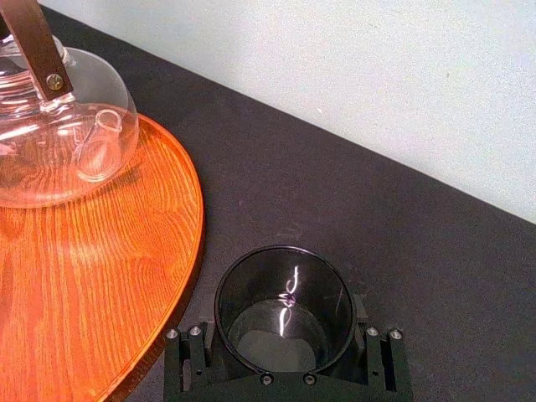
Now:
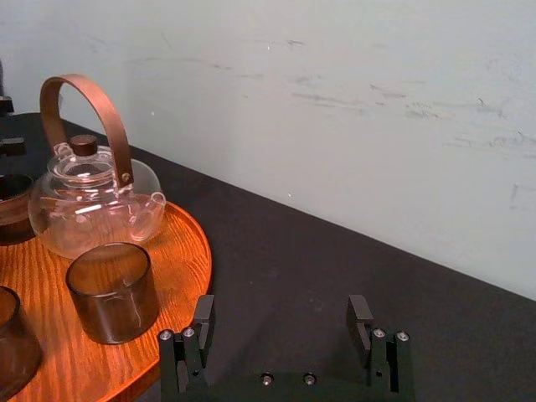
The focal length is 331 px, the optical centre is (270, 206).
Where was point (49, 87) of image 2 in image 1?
out of view
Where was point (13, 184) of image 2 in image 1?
out of view
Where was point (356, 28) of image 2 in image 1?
out of view
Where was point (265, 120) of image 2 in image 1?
out of view
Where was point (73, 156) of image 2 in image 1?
out of view
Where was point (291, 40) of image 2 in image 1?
out of view
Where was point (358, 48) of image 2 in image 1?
out of view
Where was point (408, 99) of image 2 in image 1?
out of view
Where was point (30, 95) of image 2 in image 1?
out of view
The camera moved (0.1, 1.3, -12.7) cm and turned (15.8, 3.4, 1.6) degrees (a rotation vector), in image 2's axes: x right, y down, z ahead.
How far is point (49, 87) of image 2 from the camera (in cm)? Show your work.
In image 1: out of view, so can't triangulate
Depth: about 33.1 cm
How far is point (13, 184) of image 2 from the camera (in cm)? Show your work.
In image 1: out of view, so can't triangulate
Depth: about 39.5 cm
